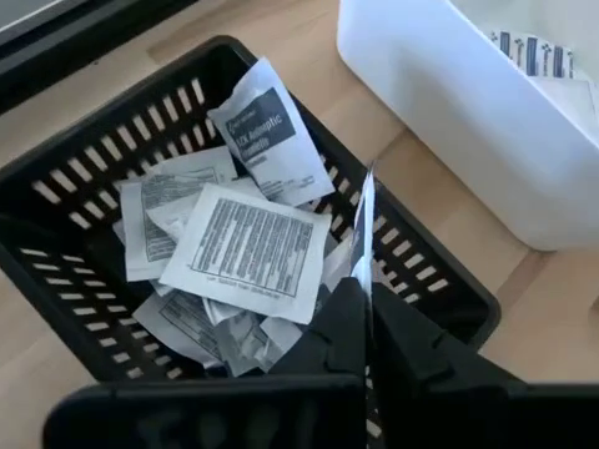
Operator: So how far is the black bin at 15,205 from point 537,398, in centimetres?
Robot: That's roughly 16.4 centimetres.
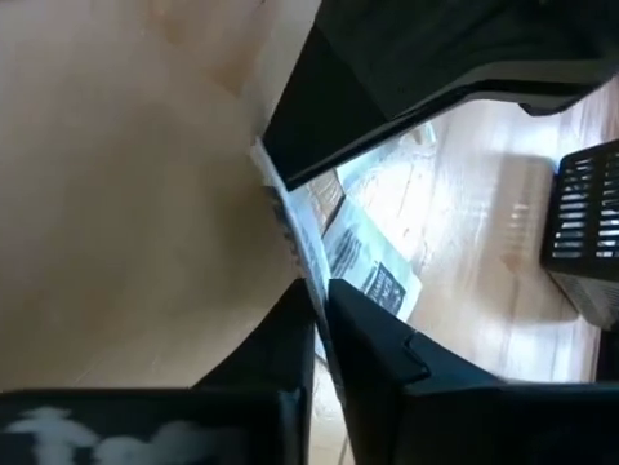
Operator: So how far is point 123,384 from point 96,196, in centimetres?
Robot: That's roughly 4.1 centimetres.
